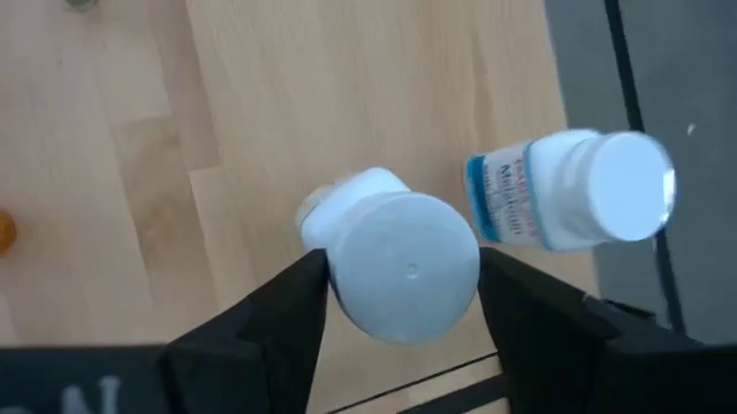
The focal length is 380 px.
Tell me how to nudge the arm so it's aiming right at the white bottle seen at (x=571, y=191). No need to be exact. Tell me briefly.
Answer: Approximately 6 cm to the right and 2 cm up.
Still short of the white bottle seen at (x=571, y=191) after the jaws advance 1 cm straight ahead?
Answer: Yes.
